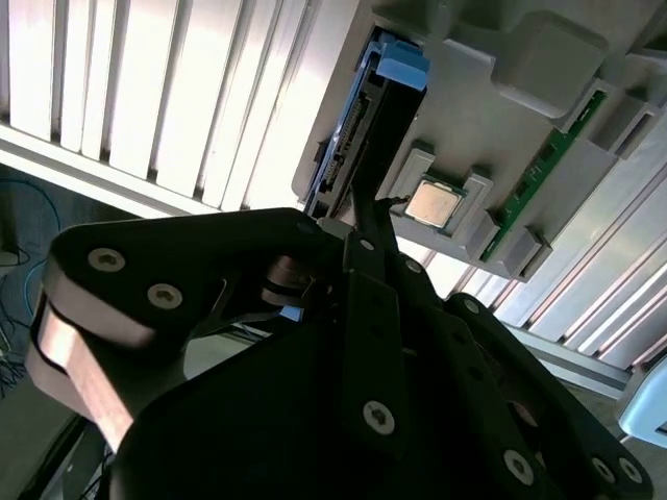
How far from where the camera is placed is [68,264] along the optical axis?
0.236ft

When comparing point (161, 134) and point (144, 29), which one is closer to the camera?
point (144, 29)

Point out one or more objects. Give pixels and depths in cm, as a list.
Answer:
- disk [380,116]: 14.6 cm
- chip [433,203]: 30.5 cm
- green memory stick [542,172]: 27.6 cm

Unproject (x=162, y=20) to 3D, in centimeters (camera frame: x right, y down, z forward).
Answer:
(-11.4, -15.3, 27.4)

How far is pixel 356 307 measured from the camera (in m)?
0.09

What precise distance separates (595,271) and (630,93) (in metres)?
0.15

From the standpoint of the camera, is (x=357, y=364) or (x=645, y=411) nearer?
(x=357, y=364)

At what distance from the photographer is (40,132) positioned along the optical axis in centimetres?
32.3

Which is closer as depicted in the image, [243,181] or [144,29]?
[144,29]

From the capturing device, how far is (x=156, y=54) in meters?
0.29

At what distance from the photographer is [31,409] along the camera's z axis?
3.929 feet

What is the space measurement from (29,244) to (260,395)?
1665 millimetres

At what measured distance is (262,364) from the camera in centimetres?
7.4

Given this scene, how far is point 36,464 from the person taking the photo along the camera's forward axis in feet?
3.38

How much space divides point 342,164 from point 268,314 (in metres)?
0.07

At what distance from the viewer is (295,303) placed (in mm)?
113

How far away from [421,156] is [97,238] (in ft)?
0.80

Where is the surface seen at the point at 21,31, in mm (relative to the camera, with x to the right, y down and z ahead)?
(-217, -151, 285)
